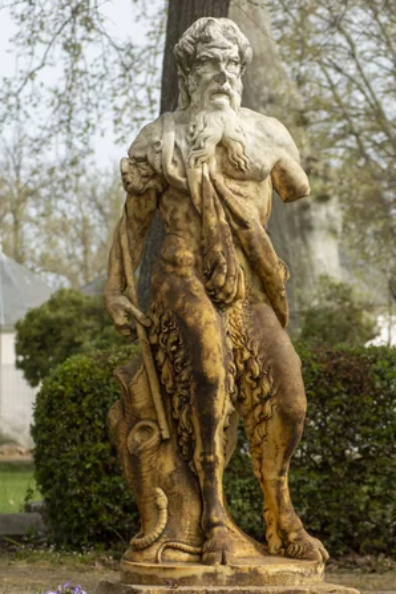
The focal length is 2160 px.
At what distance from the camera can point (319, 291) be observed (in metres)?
35.3

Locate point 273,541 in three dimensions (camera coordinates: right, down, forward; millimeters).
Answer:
(360, 1171, 10331)

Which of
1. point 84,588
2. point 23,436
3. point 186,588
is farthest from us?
point 23,436

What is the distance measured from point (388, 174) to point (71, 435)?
1982 cm

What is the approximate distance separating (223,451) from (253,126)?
1.59m

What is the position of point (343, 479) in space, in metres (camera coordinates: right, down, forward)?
(1.18, 1.48, 17.56)

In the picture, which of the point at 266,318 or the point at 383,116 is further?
the point at 383,116

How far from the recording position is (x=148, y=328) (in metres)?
10.4

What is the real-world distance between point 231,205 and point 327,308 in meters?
23.7

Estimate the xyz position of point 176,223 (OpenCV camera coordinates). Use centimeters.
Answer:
(-11, -35, 1041)

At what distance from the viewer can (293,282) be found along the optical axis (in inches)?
1535

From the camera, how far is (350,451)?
693 inches

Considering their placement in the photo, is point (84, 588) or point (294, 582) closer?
point (294, 582)

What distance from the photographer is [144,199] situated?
10.6m

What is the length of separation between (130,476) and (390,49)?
1386 inches

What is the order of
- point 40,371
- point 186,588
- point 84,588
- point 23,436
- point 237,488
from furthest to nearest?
point 23,436
point 40,371
point 237,488
point 84,588
point 186,588

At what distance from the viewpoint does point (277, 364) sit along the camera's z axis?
33.8 feet

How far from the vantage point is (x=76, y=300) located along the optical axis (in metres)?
38.0

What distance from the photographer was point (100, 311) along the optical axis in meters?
37.6

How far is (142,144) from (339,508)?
7.57 m

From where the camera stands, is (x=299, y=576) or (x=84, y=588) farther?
(x=84, y=588)

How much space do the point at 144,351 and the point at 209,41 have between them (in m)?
1.52

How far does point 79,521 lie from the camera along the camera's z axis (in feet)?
58.6
